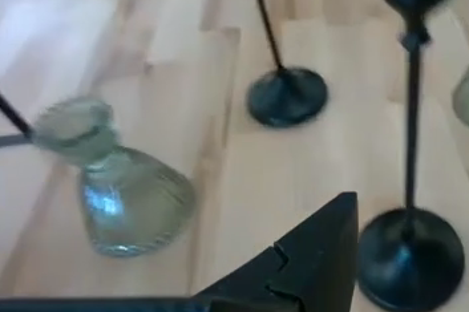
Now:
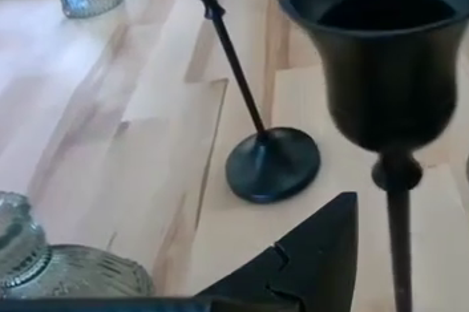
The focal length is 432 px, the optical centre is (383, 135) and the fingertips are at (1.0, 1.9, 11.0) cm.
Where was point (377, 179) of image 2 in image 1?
[405, 44]
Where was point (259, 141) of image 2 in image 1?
[277, 75]
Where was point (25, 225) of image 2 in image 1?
[104, 127]
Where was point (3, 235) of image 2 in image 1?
[86, 132]
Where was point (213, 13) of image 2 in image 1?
out of view
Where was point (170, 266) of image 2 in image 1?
[207, 176]
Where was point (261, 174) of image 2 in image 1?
[278, 102]
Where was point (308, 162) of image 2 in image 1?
[317, 97]
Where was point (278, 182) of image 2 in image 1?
[292, 111]
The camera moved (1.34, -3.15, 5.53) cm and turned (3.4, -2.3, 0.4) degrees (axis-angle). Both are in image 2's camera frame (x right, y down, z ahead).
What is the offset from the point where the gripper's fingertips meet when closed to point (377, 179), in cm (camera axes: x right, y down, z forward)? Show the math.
Match in image 1: (405, 44)
Lens distortion: small
Without the rotation = (405, 44) rotated by (-3.4, 2.3, -0.4) degrees = (422, 70)
Disparity in y = 70 − 179 = -109 px
Pixels from centre = 70 − 135 = -65 px
Depth = (focal length × move down − pixels from centre × move ahead) / disparity = (432 × (-3.15) − (-65) × 5.53) / (-109) = (-1360.8 − (-359.45)) / (-109) = -1001.35 / (-109) = 9.2 cm
Right of the camera = (x − centre x) × depth / focal length = (377 − 383) × 9.2 / 432 = -0.1 cm
Down from the camera = (y − centre y) × depth / focal length = (179 − 135) × 9.2 / 432 = 0.9 cm
Offset = (right, down, depth) − fingertips = (-0.1, 0.9, 9.2) − (1.0, 1.9, 11.0) = (-1.1, -1.0, -1.8) cm
Between the fingers? maybe
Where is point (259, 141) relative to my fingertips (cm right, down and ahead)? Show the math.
Match in image 1: (277, 75)
Lens distortion: small
Without the rotation = (277, 75) rotated by (-3.4, 2.3, -0.4) degrees = (296, 102)
Disparity in y = 102 − 141 = -39 px
Pixels from centre = 102 − 135 = -33 px
Depth = (focal length × move down − pixels from centre × move ahead) / disparity = (432 × (-3.15) − (-33) × 5.53) / (-39) = (-1360.8 − (-182.49)) / (-39) = -1178.31 / (-39) = 30.2 cm
Right of the camera = (x − centre x) × depth / focal length = (259 − 383) × 30.2 / 432 = -8.7 cm
Down from the camera = (y − centre y) × depth / focal length = (141 − 135) × 30.2 / 432 = 0.4 cm
Offset = (right, down, depth) − fingertips = (-8.7, 0.4, 30.2) − (1.0, 1.9, 11.0) = (-9.7, -1.5, 19.2) cm
Between the fingers? no
